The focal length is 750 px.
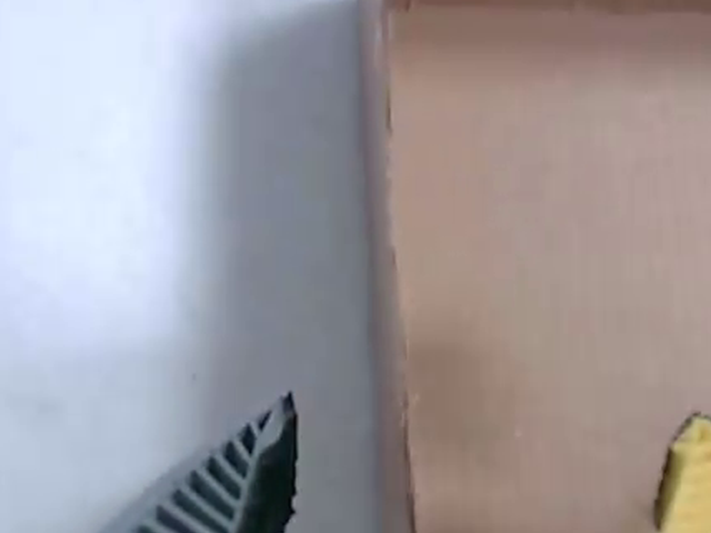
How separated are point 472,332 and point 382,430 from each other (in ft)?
0.105

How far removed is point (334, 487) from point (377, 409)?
0.019m

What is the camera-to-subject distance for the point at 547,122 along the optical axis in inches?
7.21

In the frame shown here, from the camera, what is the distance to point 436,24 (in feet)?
0.616

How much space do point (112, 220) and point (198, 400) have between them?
46mm

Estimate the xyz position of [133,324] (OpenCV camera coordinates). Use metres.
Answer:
(-0.048, 0.013, 0.163)

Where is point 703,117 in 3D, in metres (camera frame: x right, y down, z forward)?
(0.085, -0.036, 0.186)

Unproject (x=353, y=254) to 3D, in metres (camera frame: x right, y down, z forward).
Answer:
(-0.001, -0.003, 0.171)

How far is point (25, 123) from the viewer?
0.576 ft

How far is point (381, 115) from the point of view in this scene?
0.135 m

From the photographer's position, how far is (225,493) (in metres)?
0.103

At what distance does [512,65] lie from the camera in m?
0.186

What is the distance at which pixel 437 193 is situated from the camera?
0.176 metres

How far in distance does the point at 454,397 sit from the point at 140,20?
11.8 cm

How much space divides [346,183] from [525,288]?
0.048 meters

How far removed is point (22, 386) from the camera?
0.156 meters

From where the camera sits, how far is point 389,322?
0.430ft

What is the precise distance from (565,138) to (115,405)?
0.394ft
